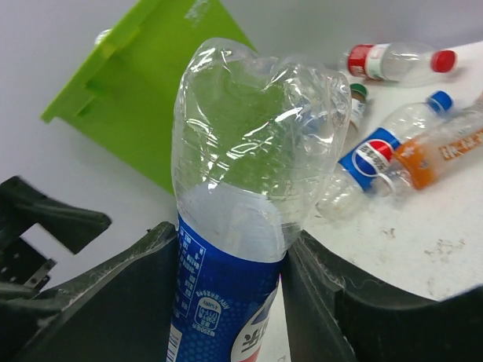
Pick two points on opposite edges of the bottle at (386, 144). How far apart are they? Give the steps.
Real size ~ 23.1 cm
Edges: (320, 215), (436, 92)
Size in pixels = sqrt((436 - 320)**2 + (215 - 92)**2) = 169 px
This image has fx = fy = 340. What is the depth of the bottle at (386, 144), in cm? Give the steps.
Distance = focal length * real size / size in pixels = 340 * 23.1 / 169 = 46.5 cm
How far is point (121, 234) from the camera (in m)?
0.805
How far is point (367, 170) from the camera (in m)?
0.459
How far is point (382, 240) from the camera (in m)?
0.424
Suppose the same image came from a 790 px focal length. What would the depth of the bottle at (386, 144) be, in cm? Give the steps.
Distance = focal length * real size / size in pixels = 790 * 23.1 / 169 = 108.0 cm
